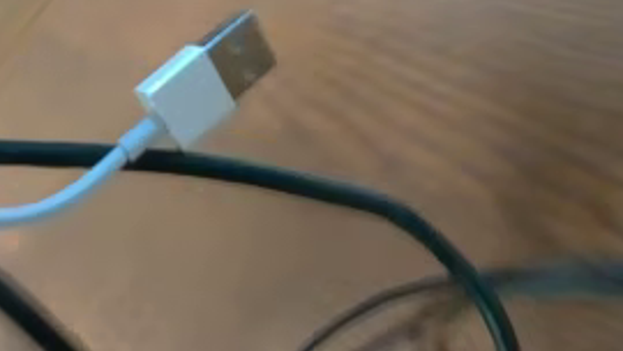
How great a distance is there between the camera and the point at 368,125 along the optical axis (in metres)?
0.409

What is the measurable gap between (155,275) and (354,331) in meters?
0.165

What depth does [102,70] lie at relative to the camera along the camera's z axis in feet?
2.262

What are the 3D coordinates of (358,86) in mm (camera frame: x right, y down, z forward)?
(27, -50, 435)

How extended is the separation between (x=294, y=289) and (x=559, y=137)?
143 millimetres

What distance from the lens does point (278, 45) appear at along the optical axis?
1.700 feet

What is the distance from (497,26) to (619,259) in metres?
0.160

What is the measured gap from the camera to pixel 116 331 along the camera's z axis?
0.441 meters

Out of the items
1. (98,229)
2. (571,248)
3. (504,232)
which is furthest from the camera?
(98,229)

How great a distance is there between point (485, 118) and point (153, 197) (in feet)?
0.796

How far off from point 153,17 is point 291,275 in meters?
0.388

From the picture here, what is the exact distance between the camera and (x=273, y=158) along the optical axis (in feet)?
1.463

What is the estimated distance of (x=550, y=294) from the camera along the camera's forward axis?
28.2 cm

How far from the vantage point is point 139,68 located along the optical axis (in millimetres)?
641

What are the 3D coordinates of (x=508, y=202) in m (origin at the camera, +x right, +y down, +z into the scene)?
(0.084, 0.012, 0.321)

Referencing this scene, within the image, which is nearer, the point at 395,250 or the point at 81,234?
the point at 395,250

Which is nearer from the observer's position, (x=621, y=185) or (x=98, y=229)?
(x=621, y=185)

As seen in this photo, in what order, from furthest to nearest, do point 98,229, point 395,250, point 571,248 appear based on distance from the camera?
point 98,229 → point 395,250 → point 571,248

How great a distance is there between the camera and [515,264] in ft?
0.982

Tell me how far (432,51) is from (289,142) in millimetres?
97

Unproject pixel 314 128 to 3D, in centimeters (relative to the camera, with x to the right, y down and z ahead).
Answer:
(0.2, -2.7, 43.7)

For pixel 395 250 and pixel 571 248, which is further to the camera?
pixel 395 250

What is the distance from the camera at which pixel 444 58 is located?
402mm
